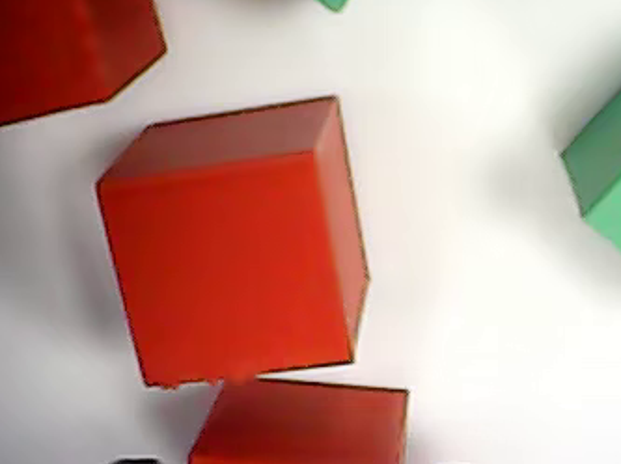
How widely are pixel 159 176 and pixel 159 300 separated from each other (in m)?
0.012

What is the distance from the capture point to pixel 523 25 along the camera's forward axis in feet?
0.328

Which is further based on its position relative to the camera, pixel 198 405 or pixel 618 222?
pixel 198 405

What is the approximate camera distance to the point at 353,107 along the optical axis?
0.105m

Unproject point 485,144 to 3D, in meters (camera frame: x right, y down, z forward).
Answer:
(0.018, -0.009, 0.105)

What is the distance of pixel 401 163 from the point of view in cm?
10.7

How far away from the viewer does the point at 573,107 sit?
102mm

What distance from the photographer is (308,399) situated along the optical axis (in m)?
0.114

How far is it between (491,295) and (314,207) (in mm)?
31

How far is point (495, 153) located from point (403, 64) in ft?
0.043

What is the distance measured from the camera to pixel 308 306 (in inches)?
3.57

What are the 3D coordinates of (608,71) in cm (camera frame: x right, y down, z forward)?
(3.0, -1.7, 10.0)

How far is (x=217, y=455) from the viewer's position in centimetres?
10.0

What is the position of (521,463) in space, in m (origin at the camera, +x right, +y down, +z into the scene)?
(0.025, 0.027, 0.117)

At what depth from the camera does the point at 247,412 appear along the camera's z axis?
4.31 inches

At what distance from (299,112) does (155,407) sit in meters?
0.042

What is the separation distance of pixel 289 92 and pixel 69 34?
2.8 centimetres

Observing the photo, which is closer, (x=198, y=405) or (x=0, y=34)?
(x=0, y=34)

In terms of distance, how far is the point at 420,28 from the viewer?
102 millimetres

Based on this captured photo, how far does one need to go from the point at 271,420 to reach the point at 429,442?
21mm
